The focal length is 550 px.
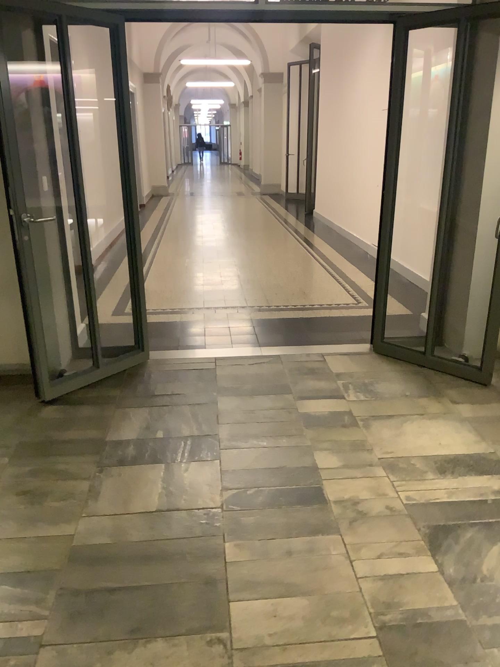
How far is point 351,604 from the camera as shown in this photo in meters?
1.83

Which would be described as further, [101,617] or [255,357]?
[255,357]

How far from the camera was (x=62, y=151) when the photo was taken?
11.5 feet

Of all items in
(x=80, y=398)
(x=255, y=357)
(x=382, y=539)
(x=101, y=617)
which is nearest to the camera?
(x=101, y=617)

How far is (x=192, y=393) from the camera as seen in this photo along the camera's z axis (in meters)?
3.32

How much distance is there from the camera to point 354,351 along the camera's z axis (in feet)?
12.9

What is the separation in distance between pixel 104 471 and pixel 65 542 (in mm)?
465

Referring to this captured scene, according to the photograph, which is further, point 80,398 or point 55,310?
point 55,310

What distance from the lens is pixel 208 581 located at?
1.93m

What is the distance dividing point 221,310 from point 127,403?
71.0 inches

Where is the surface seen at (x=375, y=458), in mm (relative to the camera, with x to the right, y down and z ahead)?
(605, 635, 2660)

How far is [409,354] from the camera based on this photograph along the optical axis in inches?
148

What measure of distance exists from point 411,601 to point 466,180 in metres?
2.72

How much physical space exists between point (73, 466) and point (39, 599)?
794 millimetres

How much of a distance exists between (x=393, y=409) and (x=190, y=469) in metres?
1.24

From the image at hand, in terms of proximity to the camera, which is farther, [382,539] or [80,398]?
[80,398]

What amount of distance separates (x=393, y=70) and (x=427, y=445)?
2228 millimetres

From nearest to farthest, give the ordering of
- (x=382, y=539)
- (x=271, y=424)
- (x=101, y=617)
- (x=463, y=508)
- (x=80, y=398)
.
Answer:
(x=101, y=617) < (x=382, y=539) < (x=463, y=508) < (x=271, y=424) < (x=80, y=398)

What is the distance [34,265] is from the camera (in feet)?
10.3

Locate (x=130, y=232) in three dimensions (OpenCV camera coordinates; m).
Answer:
(-0.76, -0.61, 3.56)

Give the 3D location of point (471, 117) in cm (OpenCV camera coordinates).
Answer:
(139, -131, 347)

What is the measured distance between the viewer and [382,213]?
12.2 feet

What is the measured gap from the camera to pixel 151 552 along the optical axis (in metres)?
2.07
